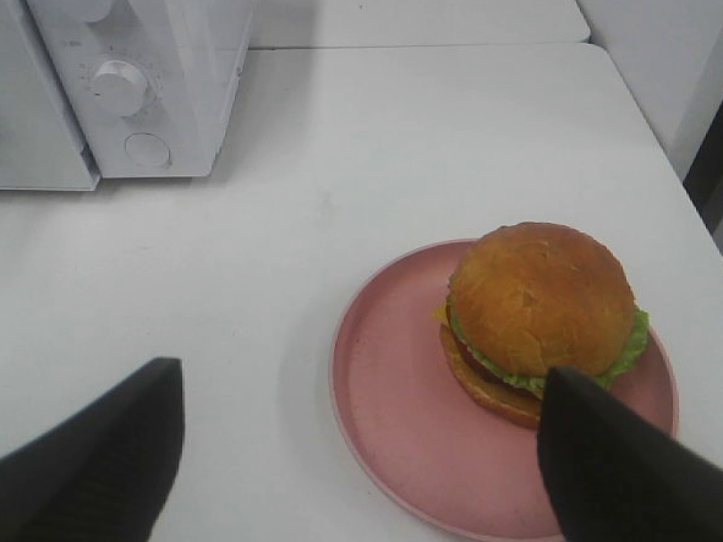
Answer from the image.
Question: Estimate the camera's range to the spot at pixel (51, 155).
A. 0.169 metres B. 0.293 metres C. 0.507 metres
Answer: C

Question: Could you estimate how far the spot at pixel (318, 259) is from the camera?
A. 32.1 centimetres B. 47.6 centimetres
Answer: B

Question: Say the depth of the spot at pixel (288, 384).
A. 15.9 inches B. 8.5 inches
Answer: A

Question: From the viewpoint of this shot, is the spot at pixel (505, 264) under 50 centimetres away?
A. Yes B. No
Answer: A

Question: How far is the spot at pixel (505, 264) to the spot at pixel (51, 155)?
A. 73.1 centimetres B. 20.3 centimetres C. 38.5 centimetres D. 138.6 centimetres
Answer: C

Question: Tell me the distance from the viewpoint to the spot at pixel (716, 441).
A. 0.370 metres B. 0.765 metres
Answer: A

